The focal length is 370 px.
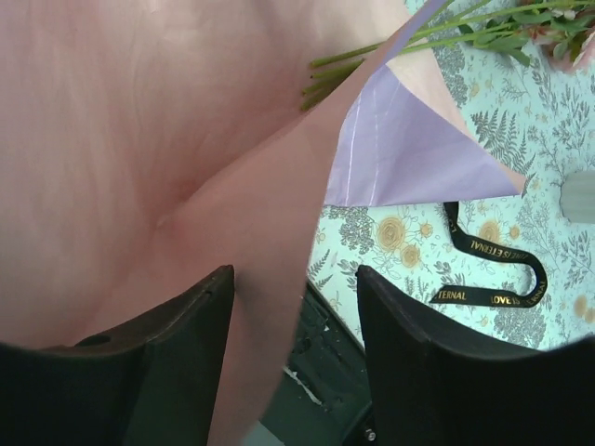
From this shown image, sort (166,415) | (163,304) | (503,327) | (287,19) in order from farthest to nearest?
(503,327), (287,19), (163,304), (166,415)

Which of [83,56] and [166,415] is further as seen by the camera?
[83,56]

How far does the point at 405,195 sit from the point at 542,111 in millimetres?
300

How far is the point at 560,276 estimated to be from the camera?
58.0 centimetres

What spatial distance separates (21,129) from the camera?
260 mm

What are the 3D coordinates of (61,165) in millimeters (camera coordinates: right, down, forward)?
(-178, -46, 272)

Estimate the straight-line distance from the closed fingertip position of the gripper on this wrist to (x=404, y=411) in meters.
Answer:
0.074

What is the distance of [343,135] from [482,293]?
30.1 cm

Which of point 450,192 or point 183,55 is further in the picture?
point 450,192

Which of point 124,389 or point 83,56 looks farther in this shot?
point 83,56

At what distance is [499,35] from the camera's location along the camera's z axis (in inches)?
17.60

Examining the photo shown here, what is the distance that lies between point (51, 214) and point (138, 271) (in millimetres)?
76

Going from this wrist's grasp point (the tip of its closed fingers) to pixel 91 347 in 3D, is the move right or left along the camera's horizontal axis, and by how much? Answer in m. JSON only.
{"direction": "left", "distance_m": 0.038}

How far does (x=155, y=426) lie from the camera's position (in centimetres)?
7.2

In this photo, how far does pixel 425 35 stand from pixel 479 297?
0.339 metres

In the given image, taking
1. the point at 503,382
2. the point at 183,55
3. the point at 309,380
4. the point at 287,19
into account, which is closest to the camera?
the point at 503,382

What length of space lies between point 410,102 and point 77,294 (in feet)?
1.232

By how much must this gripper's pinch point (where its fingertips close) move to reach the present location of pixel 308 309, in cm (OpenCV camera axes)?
(1.2, 6.7, 23.3)

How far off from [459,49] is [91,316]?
486mm

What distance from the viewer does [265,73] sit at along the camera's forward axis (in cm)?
33.5

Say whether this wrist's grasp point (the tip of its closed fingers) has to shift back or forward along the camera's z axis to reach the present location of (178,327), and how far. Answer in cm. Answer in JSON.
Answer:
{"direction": "back", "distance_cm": 6.4}

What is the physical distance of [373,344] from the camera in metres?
0.119

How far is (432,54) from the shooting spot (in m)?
0.416

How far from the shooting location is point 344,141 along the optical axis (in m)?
0.376

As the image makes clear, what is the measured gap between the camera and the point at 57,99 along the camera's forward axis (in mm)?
267

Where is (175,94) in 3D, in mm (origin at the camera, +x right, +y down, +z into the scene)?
(-102, -111, 303)

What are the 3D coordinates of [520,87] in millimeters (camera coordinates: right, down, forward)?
(305, -192, 496)
